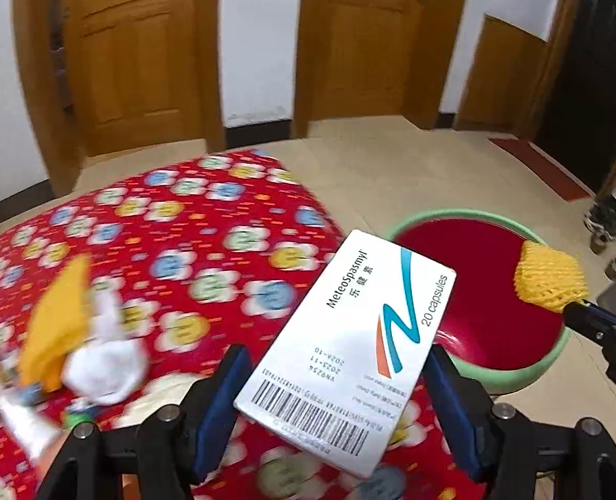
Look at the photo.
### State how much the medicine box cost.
The photo doesn't show what the medicine box cost, so I can't tell.

### Please verify whether the lens is less than 60 centimeters from the surface at <483, 24>. (Y/N)
N

### Not the pixel distance, the real one: how far is the white box at pixel <350, 348> from the surface at <483, 24> (centimeters)?
About 218.3 centimeters

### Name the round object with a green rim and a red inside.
A plastic basin

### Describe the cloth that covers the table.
Red with colorful smiley flowers

### Find the distance between the tabletop at pixel <199, 256> and the camera. Answer in centimeters.
About 27.8 centimeters

